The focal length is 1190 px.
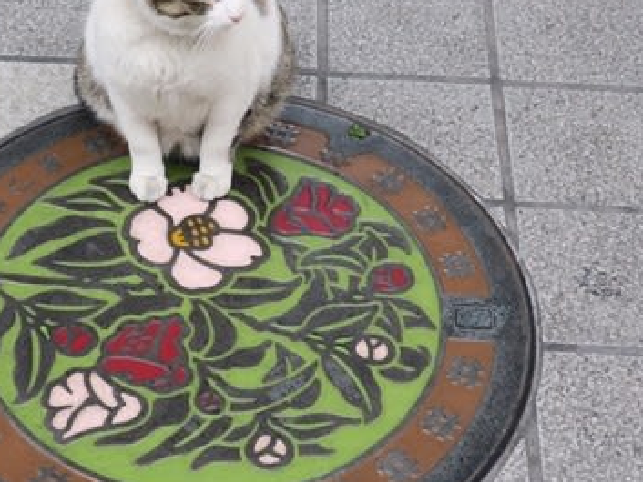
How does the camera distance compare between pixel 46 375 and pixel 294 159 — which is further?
pixel 294 159

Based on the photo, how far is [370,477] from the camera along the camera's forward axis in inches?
79.2

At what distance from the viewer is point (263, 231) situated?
234 cm

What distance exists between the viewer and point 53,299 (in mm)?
2194

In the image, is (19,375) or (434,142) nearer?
(19,375)

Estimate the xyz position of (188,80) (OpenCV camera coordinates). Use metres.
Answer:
(-0.24, -0.29, 2.15)

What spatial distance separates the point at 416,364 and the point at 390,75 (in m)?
0.77

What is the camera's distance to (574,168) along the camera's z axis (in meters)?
2.53

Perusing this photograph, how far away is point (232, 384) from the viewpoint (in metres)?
2.11

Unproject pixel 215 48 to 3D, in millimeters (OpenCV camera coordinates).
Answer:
(-190, -347, 2130)

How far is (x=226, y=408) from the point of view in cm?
208

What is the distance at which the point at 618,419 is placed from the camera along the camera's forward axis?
7.02 feet

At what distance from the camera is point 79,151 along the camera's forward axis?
2429 mm

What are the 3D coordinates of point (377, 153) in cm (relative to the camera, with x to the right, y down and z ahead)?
(12, -18, 250)

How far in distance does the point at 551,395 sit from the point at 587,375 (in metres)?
0.09

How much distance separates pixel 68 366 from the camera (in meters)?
2.10

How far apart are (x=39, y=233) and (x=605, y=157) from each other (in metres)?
1.19

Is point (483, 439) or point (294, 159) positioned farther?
point (294, 159)

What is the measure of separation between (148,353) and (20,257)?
33 cm

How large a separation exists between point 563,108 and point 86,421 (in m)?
1.27

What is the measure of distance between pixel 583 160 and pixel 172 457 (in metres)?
1.11
